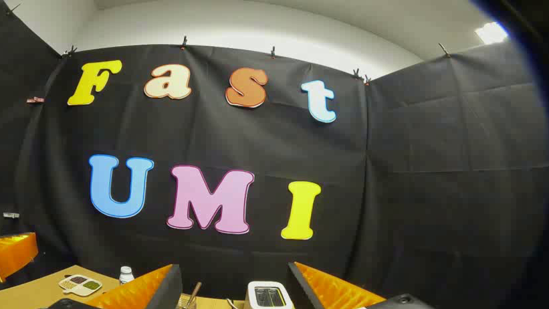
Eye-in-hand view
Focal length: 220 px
Tell me how far into the scene the small divided dish at (80, 284) sits, measured from the camera. Tell me briefly. The small divided dish at (80, 284) sits about 42.4 centimetres away.
Distance of the surface at (244, 81) from the lens? Tell me briefly. 113.0 centimetres, roughly.
What's the length of the vector from the small divided dish at (80, 284) to the surface at (216, 93)? Tell me briefly. They're about 122.1 centimetres apart.
Estimate how far the surface at (244, 81) lies from the surface at (258, 226) in the physical scene. Tell me briefly. Looks like 86.3 centimetres.
Which of the two, the surface at (119, 233) or the surface at (356, 170), is further from the camera? Tell me briefly. My answer is the surface at (356, 170).
